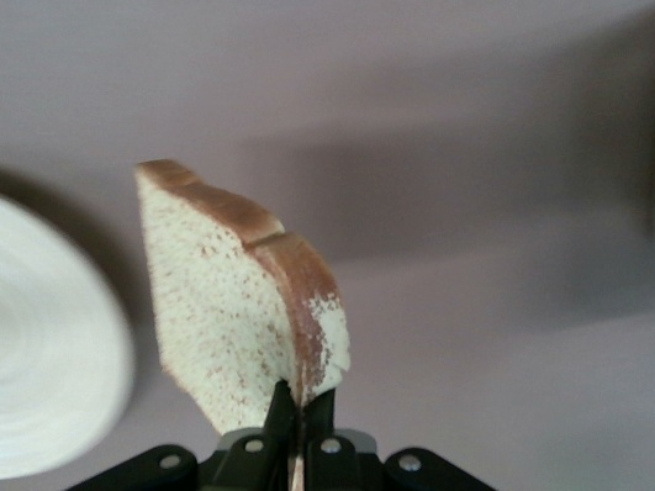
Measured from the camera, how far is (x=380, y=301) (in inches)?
17.29

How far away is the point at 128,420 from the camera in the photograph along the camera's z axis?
478mm

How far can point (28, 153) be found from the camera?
0.360 metres

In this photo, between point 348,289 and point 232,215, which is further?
point 348,289

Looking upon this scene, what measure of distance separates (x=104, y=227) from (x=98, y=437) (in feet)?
0.653

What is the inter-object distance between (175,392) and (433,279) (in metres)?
0.271

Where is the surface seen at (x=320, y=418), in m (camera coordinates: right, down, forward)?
(-0.002, 0.049, 0.135)

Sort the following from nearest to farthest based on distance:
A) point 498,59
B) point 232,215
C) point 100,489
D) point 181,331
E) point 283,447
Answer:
1. point 100,489
2. point 283,447
3. point 232,215
4. point 181,331
5. point 498,59

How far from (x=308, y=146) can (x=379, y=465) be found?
289mm

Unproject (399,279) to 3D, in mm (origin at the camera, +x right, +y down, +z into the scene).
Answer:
(65, 30, 430)

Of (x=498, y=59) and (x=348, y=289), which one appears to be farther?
(x=348, y=289)

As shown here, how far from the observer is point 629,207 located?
416 mm

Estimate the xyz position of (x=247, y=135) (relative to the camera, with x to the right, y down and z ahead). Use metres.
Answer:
(-0.061, -0.085, 0.366)

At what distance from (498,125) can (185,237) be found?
29.4cm

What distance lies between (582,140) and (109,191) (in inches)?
15.19

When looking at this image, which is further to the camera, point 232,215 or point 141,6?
point 141,6

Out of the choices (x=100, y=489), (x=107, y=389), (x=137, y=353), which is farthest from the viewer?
(x=137, y=353)

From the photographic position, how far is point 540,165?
0.393 meters

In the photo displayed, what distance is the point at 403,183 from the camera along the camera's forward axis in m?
0.391

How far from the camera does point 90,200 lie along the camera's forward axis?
37.9 centimetres

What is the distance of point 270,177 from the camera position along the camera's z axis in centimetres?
38.1

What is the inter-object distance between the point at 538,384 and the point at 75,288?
450 mm

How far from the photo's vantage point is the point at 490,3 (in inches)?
13.26
